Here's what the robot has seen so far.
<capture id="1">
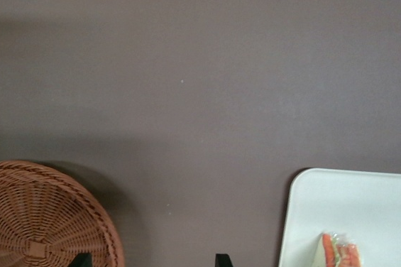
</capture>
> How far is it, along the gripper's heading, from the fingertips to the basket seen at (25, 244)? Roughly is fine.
Still 10 inches.
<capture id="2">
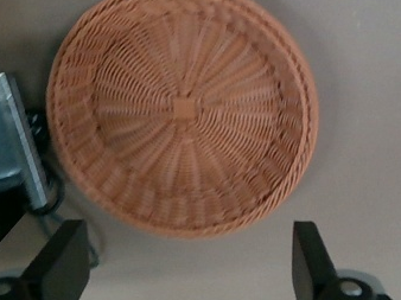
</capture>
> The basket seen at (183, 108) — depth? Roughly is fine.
Roughly 21 inches.
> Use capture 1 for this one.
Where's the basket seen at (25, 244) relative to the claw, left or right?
Left, no doubt.
